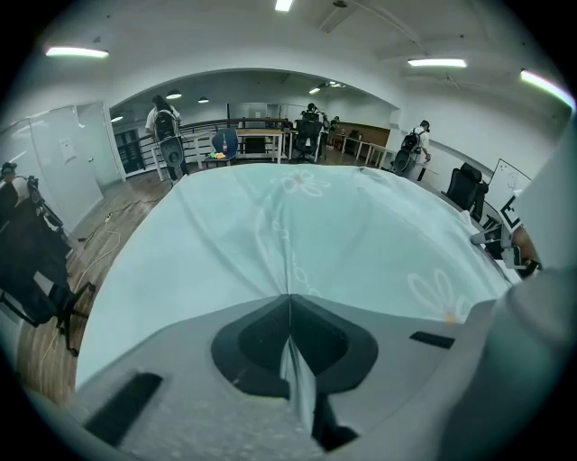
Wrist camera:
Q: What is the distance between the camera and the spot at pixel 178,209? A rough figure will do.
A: Approx. 217 mm.
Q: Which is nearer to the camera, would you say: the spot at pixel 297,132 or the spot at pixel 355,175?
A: The spot at pixel 355,175.
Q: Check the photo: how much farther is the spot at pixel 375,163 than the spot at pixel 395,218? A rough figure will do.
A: Approx. 4176 mm.
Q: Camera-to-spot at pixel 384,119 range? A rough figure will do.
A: Approx. 3379 mm.
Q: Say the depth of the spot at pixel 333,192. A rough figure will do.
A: Approx. 305 mm.
